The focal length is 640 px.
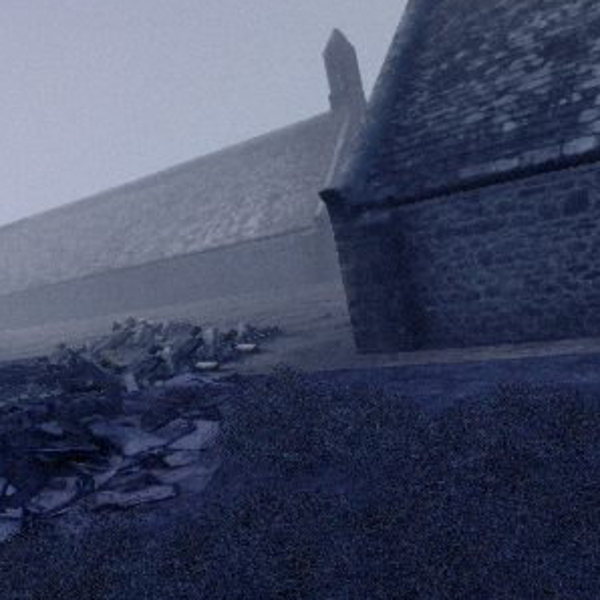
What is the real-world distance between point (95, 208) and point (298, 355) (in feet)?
133

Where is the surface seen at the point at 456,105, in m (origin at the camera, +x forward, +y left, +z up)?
(12.51, -2.94, 3.65)

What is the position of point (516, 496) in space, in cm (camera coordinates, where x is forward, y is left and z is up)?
(472, -159, -146)

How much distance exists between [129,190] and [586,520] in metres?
47.8

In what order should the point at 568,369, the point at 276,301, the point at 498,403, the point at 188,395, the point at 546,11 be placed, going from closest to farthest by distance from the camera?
the point at 498,403
the point at 568,369
the point at 188,395
the point at 546,11
the point at 276,301

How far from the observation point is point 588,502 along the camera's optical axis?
4.19 metres

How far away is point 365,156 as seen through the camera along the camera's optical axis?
42.4ft

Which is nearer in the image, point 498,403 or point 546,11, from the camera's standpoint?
point 498,403

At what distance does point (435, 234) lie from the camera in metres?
11.8

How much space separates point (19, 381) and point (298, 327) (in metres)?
8.35

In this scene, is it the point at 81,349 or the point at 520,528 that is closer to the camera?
the point at 520,528

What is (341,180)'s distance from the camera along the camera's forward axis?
41.6ft

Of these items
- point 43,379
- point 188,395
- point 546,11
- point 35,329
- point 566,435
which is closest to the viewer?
point 566,435

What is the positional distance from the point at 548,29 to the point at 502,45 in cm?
87

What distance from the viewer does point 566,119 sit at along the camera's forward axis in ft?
34.9

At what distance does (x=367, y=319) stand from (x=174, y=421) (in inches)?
179

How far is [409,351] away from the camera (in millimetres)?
12164

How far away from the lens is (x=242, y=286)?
36.0 metres

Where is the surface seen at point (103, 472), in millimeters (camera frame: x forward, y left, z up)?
(8128, 2534, -2228)

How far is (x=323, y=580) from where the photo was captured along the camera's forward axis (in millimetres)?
4401

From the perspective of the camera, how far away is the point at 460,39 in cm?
1376

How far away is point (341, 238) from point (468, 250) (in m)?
2.42

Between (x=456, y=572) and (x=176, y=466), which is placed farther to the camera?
(x=176, y=466)
